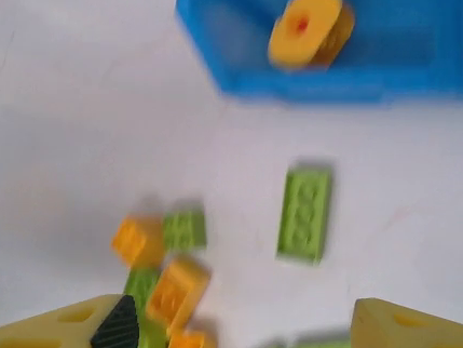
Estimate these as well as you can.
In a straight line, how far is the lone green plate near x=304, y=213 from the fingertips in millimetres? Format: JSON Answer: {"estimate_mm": 219}
